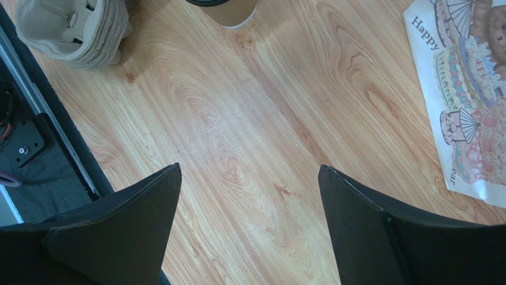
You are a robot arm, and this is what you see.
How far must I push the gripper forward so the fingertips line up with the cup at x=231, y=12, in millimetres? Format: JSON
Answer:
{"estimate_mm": 204}
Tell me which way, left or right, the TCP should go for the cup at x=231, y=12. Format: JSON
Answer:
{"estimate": "left"}
